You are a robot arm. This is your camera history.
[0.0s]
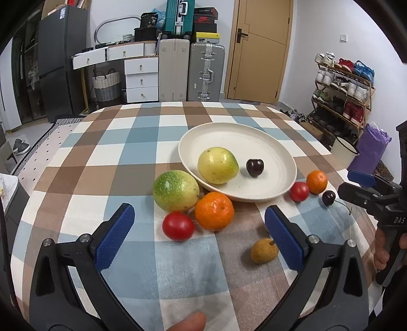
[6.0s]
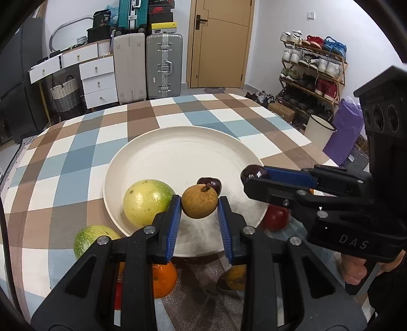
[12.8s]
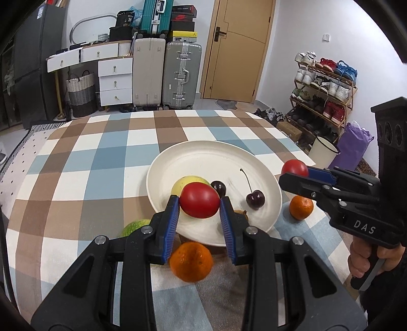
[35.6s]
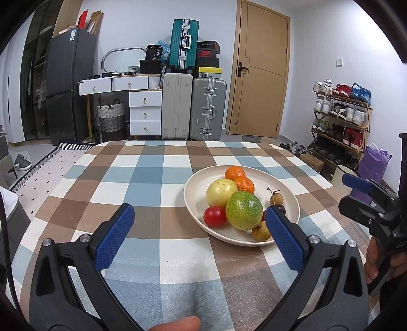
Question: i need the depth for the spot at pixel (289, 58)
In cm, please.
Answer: 177.1 cm

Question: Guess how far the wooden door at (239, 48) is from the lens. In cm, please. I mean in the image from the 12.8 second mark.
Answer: 172.4 cm

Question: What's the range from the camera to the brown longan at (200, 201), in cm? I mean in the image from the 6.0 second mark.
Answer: 11.0 cm

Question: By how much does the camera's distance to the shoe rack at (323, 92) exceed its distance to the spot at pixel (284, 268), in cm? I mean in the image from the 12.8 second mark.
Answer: 91.4 cm

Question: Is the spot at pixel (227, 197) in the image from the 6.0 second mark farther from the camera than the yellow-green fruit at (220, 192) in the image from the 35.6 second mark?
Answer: No

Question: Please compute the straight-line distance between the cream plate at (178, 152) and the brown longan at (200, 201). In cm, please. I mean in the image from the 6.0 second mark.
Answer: 13.3 cm

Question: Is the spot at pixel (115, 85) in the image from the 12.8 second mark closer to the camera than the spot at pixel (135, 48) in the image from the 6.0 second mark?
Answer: No

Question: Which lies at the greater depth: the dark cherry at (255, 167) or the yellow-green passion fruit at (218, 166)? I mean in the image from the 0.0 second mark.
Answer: The dark cherry

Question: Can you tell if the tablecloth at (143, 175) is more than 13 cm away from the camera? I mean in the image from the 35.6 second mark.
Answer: Yes

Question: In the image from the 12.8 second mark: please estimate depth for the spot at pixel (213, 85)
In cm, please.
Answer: 203.0 cm

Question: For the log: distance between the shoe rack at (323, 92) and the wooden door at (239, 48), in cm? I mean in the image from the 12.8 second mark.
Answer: 131.8 cm

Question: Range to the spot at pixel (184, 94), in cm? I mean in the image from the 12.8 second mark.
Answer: 149.0 cm

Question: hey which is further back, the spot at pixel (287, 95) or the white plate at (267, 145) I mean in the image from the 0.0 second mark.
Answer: The spot at pixel (287, 95)

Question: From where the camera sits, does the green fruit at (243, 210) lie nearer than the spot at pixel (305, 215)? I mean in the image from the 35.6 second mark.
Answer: Yes

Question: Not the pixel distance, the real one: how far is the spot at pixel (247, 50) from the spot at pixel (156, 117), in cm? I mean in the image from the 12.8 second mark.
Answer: 213.1 cm

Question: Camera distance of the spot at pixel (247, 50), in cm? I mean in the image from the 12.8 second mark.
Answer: 176.7 cm

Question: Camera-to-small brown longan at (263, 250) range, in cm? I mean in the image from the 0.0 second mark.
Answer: 12.1 cm

